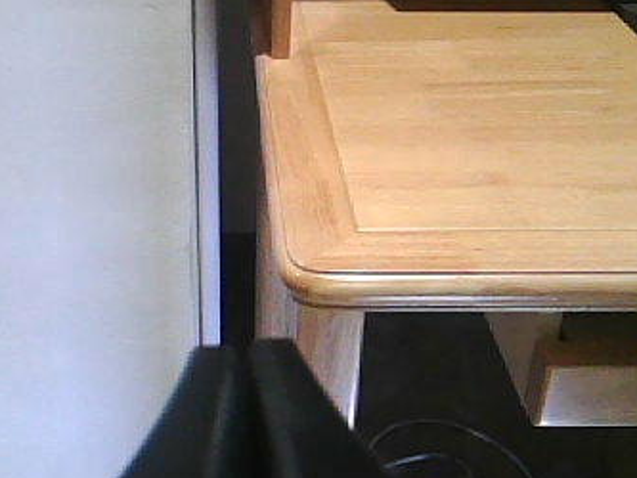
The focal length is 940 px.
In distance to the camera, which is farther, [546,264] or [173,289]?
[173,289]

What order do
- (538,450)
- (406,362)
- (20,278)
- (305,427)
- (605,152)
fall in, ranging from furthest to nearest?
(406,362) → (538,450) → (20,278) → (605,152) → (305,427)

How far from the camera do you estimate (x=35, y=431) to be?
91.4cm

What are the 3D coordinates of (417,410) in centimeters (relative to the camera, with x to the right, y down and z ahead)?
(14.9, 25.9, 148.4)

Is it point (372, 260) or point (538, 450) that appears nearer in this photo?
point (372, 260)

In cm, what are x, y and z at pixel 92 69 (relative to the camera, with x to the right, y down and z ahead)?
(-17.6, -13.2, 72.5)

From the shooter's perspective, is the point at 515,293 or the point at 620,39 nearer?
the point at 515,293

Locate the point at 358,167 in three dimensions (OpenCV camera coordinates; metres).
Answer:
(0.025, -0.044, 0.590)

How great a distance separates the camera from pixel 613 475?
4.614ft

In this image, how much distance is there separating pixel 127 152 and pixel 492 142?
30.4cm

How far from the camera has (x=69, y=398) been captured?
898mm

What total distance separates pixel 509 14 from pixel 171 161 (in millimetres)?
323

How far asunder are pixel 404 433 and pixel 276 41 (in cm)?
84.9

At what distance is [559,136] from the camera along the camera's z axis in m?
0.64

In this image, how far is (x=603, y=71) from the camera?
0.73 m

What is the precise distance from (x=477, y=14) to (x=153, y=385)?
45.1 cm

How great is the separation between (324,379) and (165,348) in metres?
0.36

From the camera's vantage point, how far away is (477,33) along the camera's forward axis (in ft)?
2.61

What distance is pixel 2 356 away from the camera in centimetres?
86.4

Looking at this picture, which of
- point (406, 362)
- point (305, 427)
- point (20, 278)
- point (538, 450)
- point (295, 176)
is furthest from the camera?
point (406, 362)

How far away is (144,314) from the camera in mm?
855

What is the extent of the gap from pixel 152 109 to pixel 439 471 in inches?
31.85

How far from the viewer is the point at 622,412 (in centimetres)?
56.5
